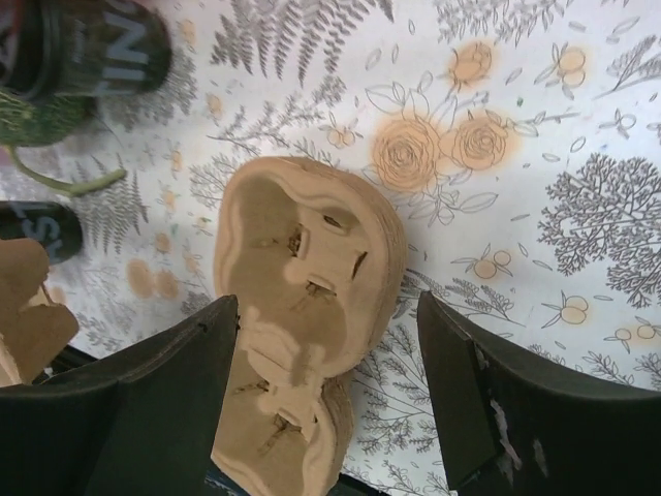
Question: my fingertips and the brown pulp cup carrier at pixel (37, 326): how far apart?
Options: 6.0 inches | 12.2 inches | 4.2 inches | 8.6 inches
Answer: 6.0 inches

